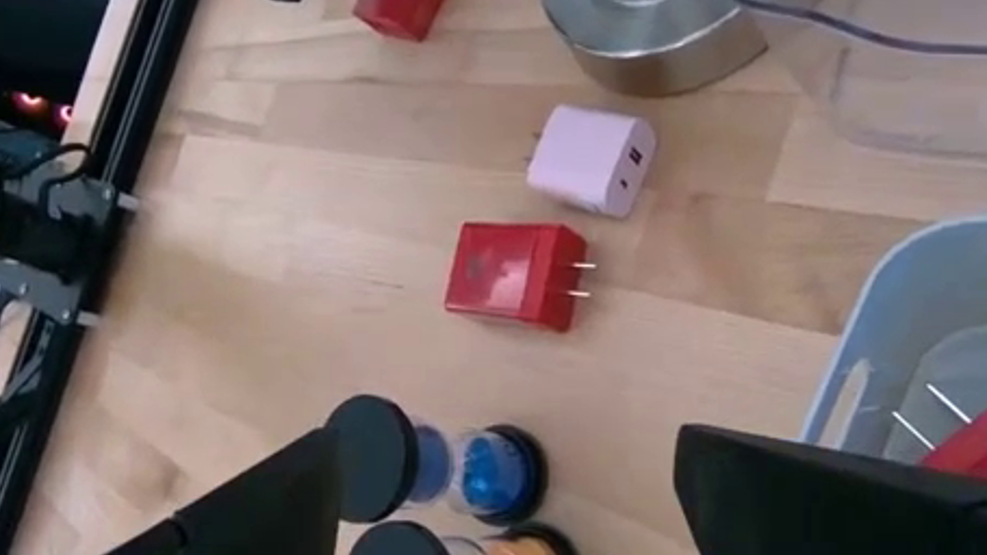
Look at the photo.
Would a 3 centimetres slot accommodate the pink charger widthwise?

no

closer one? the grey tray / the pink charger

the grey tray

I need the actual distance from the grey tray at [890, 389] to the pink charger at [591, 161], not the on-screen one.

about 14.8 centimetres

